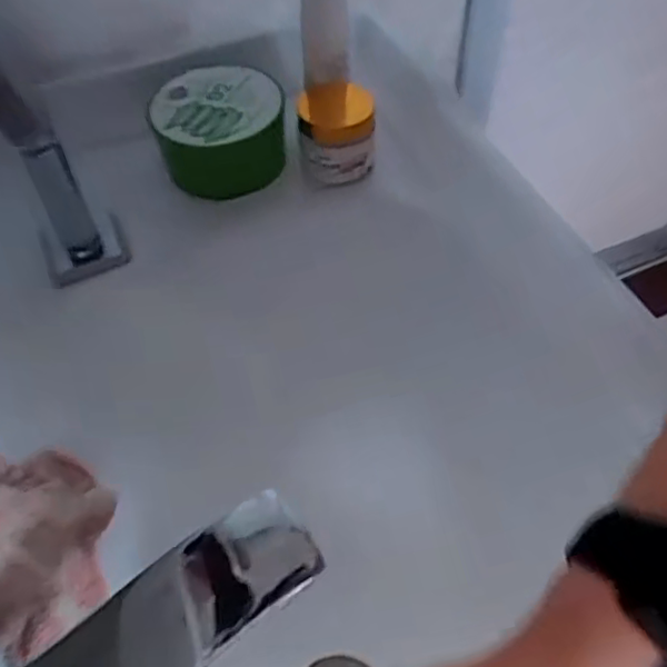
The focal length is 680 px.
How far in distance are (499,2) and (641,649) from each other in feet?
2.590

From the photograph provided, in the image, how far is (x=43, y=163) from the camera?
1.459 ft

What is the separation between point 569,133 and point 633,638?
104.5cm

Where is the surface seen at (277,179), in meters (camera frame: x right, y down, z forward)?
(-0.046, -0.125, 0.550)

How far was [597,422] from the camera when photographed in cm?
95.6

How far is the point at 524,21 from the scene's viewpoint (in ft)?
2.931

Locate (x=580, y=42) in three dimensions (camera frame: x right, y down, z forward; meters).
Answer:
(0.367, -0.431, 1.003)

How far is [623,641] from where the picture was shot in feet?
0.793

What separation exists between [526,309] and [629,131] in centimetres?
56.0

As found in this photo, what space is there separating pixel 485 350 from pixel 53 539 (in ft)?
2.098

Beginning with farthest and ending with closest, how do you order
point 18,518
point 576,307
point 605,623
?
point 576,307 > point 18,518 > point 605,623

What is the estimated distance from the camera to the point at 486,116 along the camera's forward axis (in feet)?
3.307

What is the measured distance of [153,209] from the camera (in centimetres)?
54.3

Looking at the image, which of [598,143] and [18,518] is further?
[598,143]

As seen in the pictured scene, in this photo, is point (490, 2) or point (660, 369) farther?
point (660, 369)

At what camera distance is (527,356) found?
35.31 inches

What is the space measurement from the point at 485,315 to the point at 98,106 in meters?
0.505

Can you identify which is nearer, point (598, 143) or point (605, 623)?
point (605, 623)

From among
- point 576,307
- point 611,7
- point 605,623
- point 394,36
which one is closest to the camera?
point 605,623

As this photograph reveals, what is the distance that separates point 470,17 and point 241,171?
0.446m

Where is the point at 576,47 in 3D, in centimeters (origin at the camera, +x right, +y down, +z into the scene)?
(36.1, -42.6, 100.7)

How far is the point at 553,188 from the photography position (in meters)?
1.212

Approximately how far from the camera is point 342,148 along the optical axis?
506 mm
